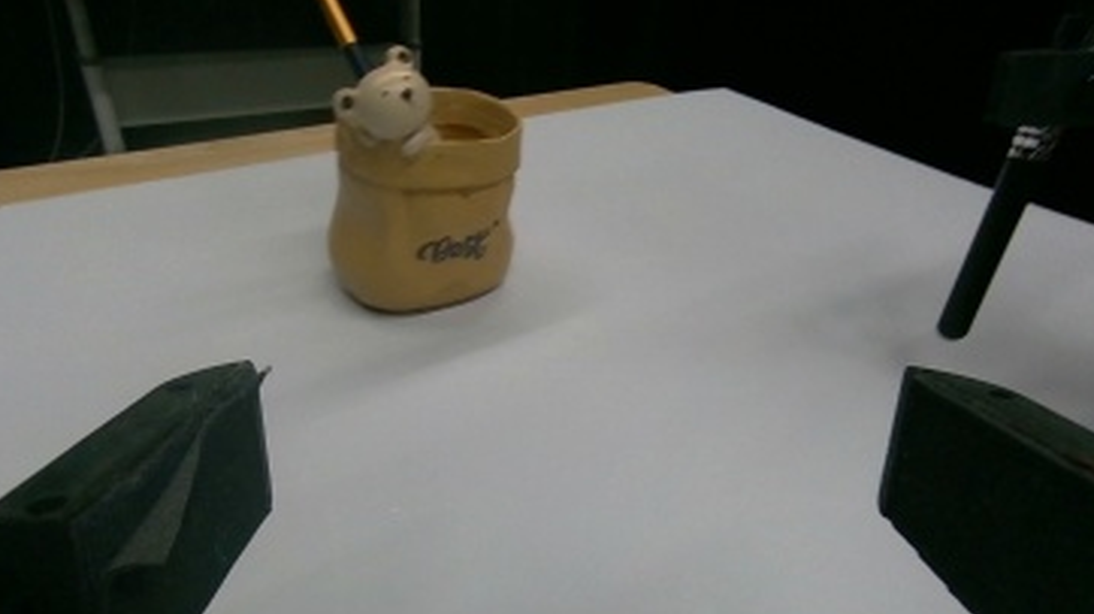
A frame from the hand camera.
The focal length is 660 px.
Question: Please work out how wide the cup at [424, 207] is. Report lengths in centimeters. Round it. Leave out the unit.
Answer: 7

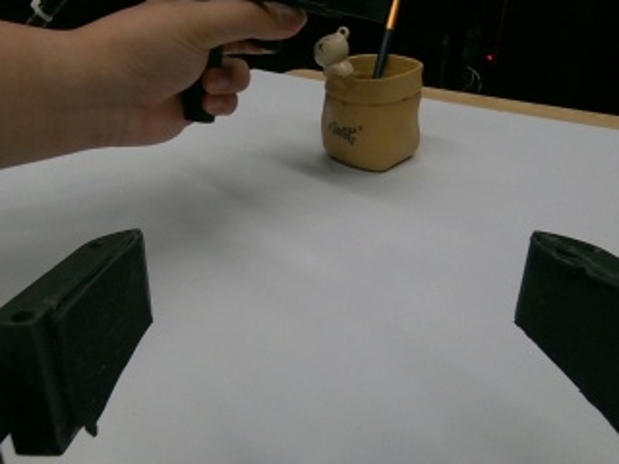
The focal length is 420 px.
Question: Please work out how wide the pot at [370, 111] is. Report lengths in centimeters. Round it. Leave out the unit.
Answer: 7

